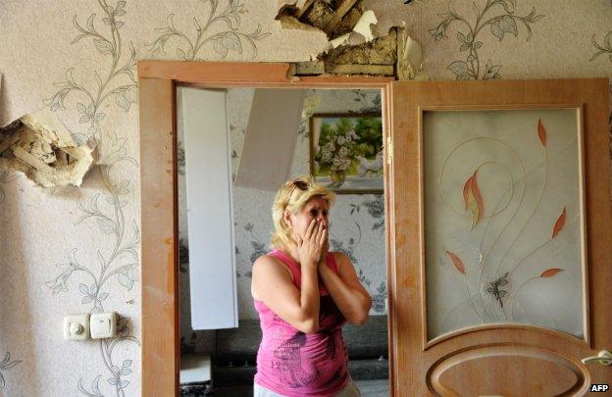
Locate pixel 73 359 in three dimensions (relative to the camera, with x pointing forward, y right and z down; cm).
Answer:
(164, -75, 52)

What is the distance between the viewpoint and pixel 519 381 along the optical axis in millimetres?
1686

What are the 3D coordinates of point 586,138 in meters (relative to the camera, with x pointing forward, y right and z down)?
(1.73, 0.95, -0.20)

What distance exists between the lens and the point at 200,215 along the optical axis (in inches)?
111

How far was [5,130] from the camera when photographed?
164cm

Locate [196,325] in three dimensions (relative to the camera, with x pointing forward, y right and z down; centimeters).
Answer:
(295, -63, 73)

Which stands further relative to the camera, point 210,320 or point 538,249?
point 210,320

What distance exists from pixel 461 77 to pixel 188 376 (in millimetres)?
1997

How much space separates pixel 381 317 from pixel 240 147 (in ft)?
4.54

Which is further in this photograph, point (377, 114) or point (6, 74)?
point (377, 114)

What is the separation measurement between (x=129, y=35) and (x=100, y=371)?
1.09 metres

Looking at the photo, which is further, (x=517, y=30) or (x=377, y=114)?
(x=377, y=114)

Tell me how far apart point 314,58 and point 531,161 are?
0.81 meters

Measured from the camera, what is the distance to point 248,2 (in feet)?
5.63

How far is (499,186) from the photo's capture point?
5.68ft

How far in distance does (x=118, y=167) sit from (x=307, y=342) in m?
0.83

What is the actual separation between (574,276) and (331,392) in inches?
35.5

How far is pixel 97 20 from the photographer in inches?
65.9

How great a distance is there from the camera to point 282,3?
1707mm

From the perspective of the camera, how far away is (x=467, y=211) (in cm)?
173

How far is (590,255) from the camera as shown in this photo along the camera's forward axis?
172cm
